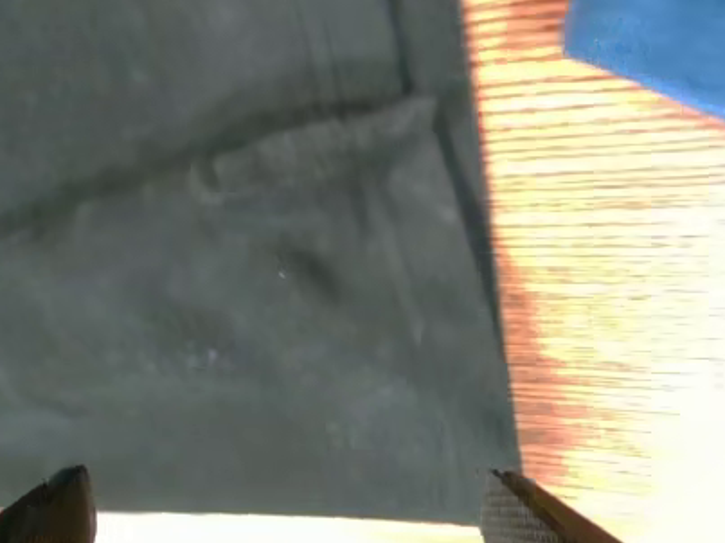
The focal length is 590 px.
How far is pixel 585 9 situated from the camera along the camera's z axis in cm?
10.7

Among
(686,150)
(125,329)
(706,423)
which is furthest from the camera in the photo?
(125,329)

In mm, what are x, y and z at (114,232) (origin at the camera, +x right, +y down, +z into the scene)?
(-70, -11, 158)

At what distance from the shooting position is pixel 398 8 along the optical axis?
0.414 ft

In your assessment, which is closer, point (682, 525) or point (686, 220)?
point (686, 220)

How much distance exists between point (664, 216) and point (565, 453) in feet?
0.218

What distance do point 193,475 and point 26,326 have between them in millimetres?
73

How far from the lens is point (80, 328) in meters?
0.173

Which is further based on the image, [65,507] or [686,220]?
[686,220]

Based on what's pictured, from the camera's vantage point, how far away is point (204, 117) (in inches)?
5.59

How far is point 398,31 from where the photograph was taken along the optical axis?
0.128 metres

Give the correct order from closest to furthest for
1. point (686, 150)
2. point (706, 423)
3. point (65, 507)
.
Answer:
point (65, 507), point (686, 150), point (706, 423)

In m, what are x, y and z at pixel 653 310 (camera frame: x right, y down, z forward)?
(0.066, 0.009, 0.141)

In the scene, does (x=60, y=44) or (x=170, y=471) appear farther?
(x=170, y=471)

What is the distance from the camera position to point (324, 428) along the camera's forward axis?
170 mm

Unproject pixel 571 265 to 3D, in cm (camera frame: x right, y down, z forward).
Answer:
(4.8, -0.1, 14.0)

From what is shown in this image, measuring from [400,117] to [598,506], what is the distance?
11.6 cm

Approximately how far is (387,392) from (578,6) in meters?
0.102

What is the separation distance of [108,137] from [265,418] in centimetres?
9.1

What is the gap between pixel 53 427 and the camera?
0.190 metres

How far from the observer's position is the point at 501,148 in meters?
0.133

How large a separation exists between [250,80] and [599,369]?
0.360 feet

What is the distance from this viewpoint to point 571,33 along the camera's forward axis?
0.109 metres
